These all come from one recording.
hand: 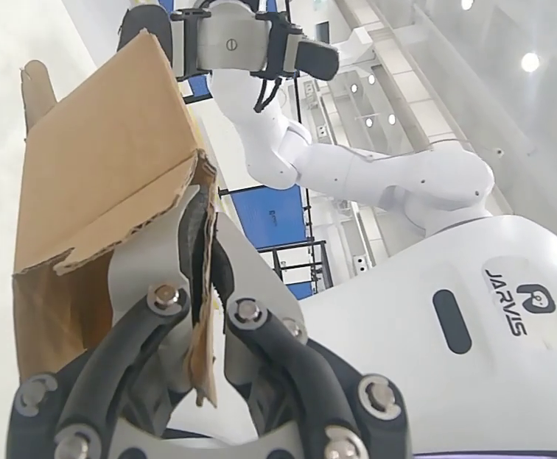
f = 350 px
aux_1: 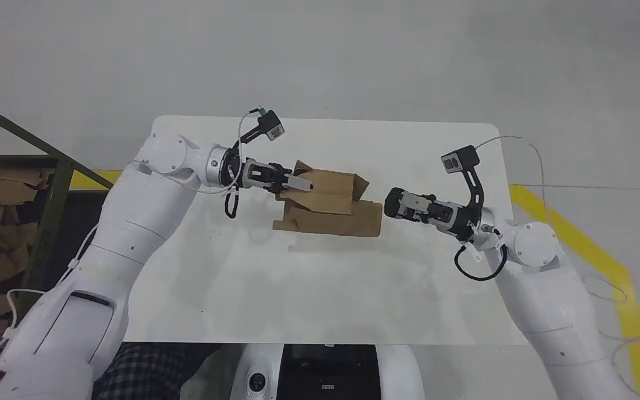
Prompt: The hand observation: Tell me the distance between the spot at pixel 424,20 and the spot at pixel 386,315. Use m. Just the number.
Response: 6.26

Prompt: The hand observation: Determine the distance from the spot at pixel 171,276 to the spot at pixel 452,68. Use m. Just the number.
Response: 6.14

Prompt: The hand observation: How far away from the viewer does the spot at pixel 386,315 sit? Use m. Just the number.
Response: 0.46

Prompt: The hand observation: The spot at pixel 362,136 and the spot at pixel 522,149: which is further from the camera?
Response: spot at pixel 362,136

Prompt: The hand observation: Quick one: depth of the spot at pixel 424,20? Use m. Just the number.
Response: 5.45

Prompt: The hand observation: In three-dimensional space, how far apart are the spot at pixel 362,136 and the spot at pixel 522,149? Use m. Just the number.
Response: 2.25

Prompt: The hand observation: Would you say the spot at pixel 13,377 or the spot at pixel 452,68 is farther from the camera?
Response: spot at pixel 452,68

